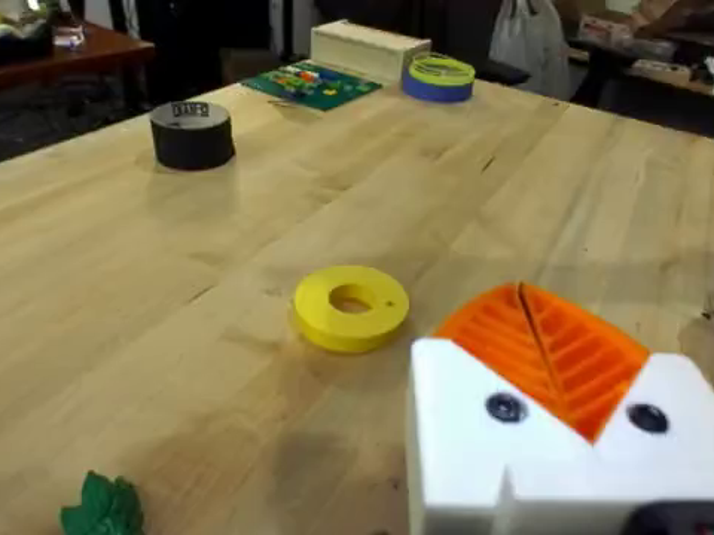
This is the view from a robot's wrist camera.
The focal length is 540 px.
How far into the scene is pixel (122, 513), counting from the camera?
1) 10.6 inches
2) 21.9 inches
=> 1)
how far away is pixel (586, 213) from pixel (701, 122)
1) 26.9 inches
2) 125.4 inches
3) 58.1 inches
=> 3)
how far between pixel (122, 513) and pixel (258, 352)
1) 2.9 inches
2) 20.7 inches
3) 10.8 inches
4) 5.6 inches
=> 4)
